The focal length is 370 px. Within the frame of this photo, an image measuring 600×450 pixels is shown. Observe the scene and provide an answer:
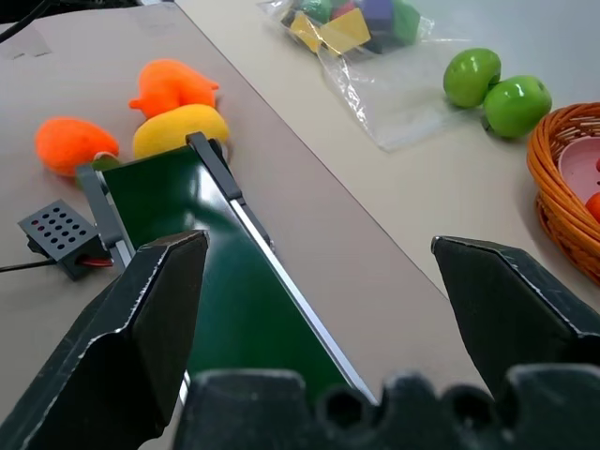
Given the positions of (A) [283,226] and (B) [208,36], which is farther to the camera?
(B) [208,36]

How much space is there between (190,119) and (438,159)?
28.8 centimetres

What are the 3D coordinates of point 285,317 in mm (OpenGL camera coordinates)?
(-6, -59, -234)

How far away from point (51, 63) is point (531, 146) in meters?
0.597

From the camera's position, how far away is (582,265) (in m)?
0.333

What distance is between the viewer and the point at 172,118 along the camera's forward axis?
0.384 m

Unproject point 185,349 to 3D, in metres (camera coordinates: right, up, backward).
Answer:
(-0.023, -0.027, -0.080)

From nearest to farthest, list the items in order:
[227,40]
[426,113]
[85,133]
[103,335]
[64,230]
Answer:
[103,335] < [64,230] < [85,133] < [426,113] < [227,40]

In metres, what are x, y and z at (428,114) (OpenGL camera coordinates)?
(0.179, 0.145, -0.496)

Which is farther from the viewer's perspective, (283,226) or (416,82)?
(416,82)

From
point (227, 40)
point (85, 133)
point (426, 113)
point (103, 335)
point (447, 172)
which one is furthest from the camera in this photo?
point (227, 40)

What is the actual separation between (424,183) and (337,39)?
0.272m

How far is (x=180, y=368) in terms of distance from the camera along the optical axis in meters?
0.076

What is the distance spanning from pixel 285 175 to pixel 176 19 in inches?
16.21

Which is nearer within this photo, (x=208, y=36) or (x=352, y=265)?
(x=352, y=265)

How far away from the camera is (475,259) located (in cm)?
8.1

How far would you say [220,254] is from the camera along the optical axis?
0.261m

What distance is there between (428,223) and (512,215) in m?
0.096

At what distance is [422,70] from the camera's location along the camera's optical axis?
0.556m

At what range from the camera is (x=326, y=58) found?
1.780 ft

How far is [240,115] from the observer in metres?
0.472

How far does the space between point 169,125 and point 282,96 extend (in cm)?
18.5

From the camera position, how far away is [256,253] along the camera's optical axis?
0.870 feet
